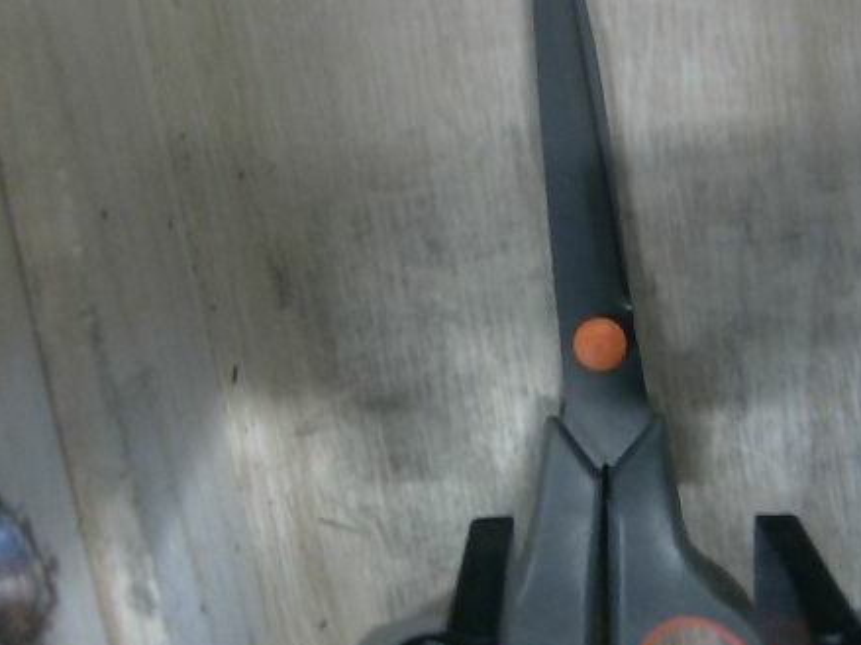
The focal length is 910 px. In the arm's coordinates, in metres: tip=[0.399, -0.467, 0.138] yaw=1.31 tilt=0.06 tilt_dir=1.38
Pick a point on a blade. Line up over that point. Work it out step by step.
Blade: pixel (605, 402)
Going straight down, the gripper lands at: (628, 558)
Offset right in the picture ≈ -0.003 m
Offset up in the picture ≈ 0.027 m
Picture right, in the arm's axes = (cos(yaw), sin(yaw)) = (cos(1.31), sin(1.31)) = (0.258, 0.966)
Picture up, in the arm's axes = (-sin(yaw), cos(yaw)) = (-0.966, 0.258)
Move = offset right * picture right + offset up * picture up = -0.003 * (0.258, 0.966) + 0.027 * (-0.966, 0.258) = (-0.027, 0.004) m
Goal = tip + move = (0.399, -0.467) + (-0.027, 0.004) = (0.372, -0.463) m
Distance to move = sqrt((-0.027)^2 + 0.004^2) = 0.027 m
Lined up before the move (within 0.02 m)? 0.027 >= 0.02, so no
